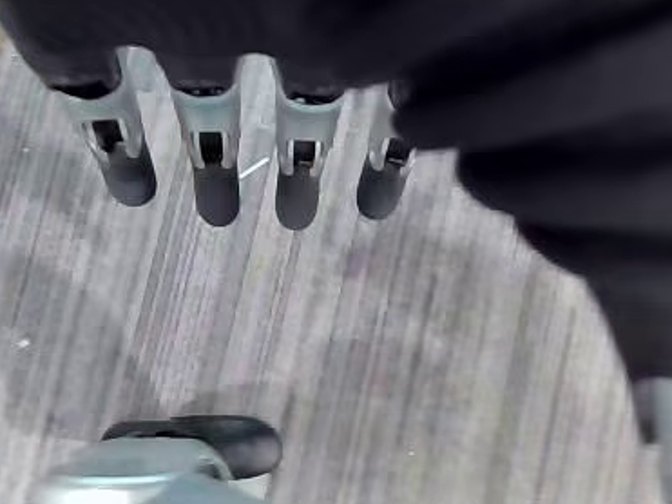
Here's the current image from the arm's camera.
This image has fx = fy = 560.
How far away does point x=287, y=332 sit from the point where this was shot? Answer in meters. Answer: Approx. 0.58 m
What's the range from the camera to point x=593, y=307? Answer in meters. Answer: Approx. 0.67 m
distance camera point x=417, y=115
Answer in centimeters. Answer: Approx. 7 cm
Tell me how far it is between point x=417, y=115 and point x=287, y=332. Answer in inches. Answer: Approx. 20 in
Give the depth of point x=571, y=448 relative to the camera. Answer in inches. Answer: Approx. 25 in
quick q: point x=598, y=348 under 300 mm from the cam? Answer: No
